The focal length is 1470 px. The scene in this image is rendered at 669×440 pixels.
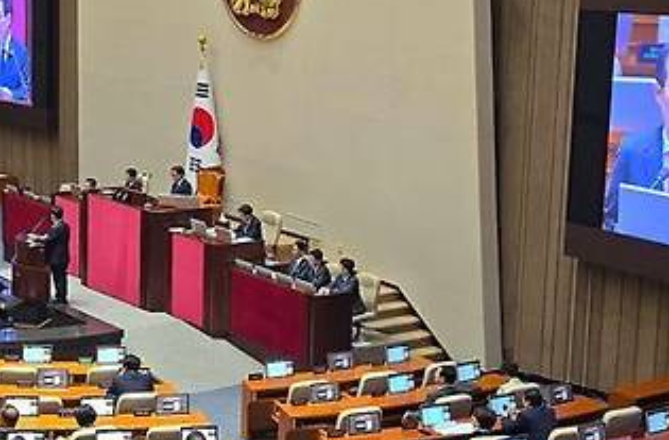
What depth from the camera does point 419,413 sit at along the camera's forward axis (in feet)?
41.4

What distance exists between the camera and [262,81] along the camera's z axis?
66.7 ft

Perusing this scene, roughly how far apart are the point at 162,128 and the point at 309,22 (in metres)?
3.92

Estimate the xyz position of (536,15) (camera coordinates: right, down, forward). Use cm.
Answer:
(225, -227, 1657)

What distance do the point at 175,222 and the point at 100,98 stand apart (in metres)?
5.31

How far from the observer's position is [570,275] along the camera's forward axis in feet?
53.8

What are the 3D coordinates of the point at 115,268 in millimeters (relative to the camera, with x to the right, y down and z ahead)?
(-2902, 647, 19371)

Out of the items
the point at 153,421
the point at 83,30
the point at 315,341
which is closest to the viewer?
the point at 153,421

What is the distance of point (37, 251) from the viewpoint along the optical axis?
18.0 metres

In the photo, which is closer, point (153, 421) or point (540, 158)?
point (153, 421)

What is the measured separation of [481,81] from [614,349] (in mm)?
3327

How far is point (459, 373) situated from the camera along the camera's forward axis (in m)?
14.2

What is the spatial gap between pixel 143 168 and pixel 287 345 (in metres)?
7.14

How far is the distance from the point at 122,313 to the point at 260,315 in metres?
2.65

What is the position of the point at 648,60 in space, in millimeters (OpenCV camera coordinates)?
(3161, -1599, 14967)

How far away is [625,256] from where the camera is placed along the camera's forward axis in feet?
50.1

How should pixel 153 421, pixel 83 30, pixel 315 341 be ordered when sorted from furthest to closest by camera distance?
pixel 83 30, pixel 315 341, pixel 153 421

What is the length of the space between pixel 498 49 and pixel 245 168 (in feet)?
16.7

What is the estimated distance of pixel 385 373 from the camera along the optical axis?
14.5 metres

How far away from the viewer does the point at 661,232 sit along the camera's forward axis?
585 inches

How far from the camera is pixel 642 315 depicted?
15.6m

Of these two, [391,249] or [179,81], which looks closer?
[391,249]

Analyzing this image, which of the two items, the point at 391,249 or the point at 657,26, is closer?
the point at 657,26
